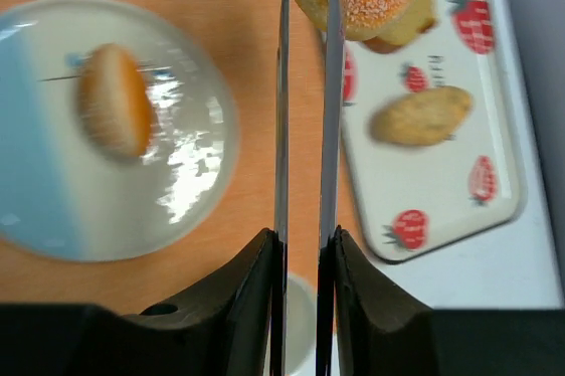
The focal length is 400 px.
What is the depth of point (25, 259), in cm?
29.2
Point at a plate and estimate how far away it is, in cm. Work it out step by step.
Pixel: (74, 204)
Opposite edges: (119, 2), (119, 258)
Span in pixels = 258 - 2 = 256 px
Physical span ~ 21.0 cm
Distance = focal length * physical span / span in pixels = 400 * 21.0 / 256 = 32.8 cm
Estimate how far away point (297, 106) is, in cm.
39.0
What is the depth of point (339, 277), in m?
0.109
